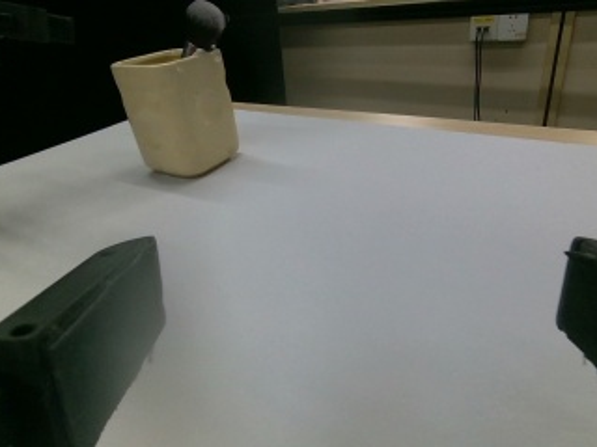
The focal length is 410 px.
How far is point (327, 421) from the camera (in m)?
0.166
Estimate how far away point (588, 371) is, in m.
0.171
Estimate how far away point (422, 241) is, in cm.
26.7
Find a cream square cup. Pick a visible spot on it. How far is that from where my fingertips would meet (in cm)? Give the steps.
Where the fingertips would meet: pixel (354, 246), depth ≈ 11.2 cm
Cream square cup: pixel (172, 86), depth ≈ 35.0 cm
Forward = object depth − fingertip depth = 35.0 − 11.2 = 23.8 cm
Right of the fingertips ≈ -13.8 cm
Down from the fingertips ≈ -12.5 cm
Distance = √(forward² + right² + down²) = √(23.8² + (-13.8)² + (-12.5)²) = 30.2 cm
